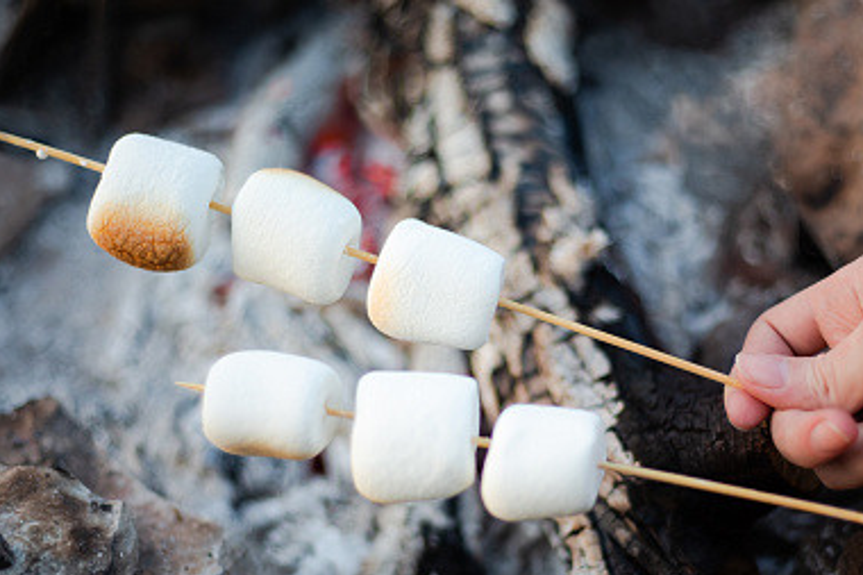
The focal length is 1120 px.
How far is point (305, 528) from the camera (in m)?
0.351
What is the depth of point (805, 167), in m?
0.366
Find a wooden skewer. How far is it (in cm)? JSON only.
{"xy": [362, 253], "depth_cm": 26.8}
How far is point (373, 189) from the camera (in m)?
0.406
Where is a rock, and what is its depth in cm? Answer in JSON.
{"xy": [166, 535], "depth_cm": 30.7}
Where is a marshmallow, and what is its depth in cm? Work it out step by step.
Pixel: (271, 405)
Opposite edges: (203, 401), (341, 407)
Size in pixels = sqrt((341 - 203)^2 + (407 - 401)^2) = 138 px
Actual size: about 3.1 cm
Distance from the camera = focal length * actual size / size in pixels = 1120 * 3.1 / 138 = 25.2 cm
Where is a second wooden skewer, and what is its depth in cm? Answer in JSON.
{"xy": [682, 478], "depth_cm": 24.8}
